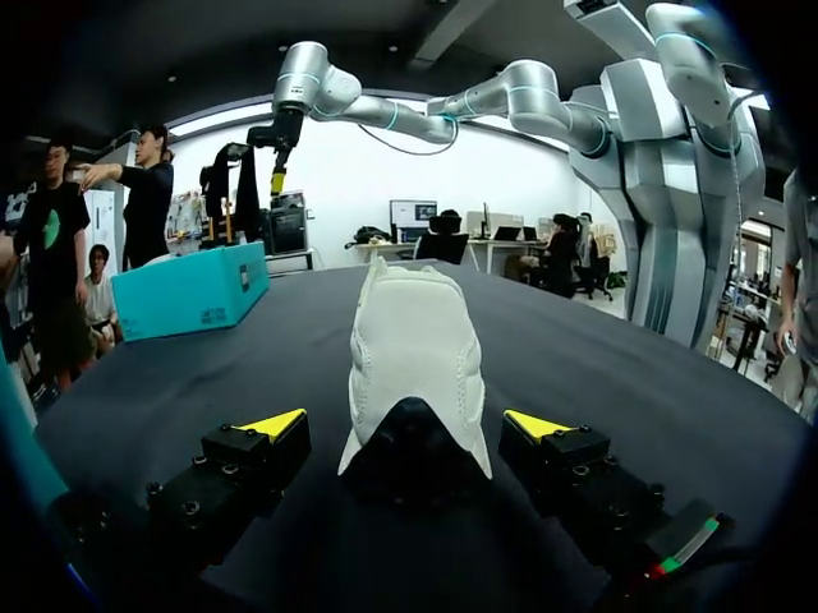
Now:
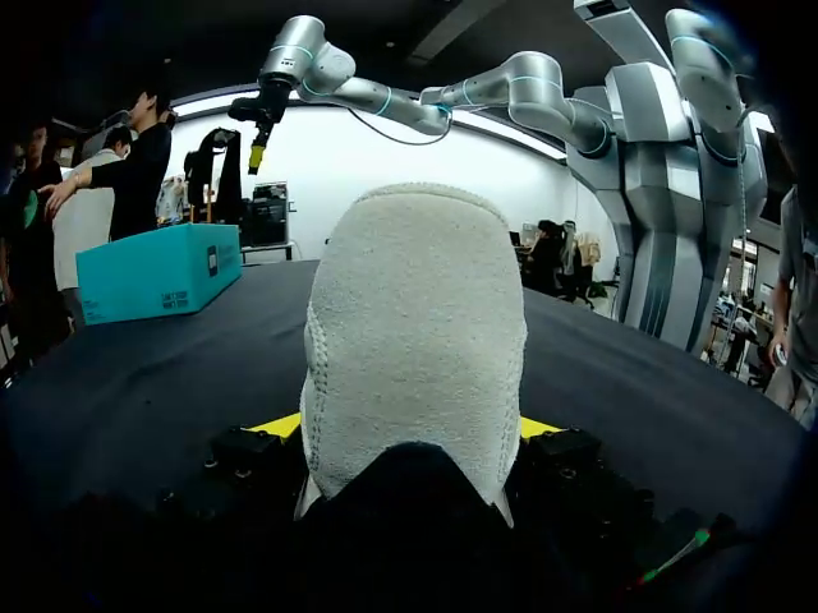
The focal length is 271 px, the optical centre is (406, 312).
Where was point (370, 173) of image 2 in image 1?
[384, 176]
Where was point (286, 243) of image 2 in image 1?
[306, 250]
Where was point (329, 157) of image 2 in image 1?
[342, 164]
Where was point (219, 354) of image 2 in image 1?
[265, 361]
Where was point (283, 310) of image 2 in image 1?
[316, 320]
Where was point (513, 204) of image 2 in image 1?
[527, 199]
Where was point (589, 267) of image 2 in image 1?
[606, 258]
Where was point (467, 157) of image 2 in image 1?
[478, 155]
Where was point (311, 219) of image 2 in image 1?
[329, 226]
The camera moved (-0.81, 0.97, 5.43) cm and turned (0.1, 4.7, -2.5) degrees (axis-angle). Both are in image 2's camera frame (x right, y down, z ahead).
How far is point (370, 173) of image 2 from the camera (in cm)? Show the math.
In image 1: (384, 176)
Lens distortion: too large to triangulate
Estimated depth ≈ 290.0 cm
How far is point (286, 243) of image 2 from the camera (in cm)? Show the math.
In image 1: (306, 250)
Lens distortion: too large to triangulate
Estimated depth ≈ 247.3 cm
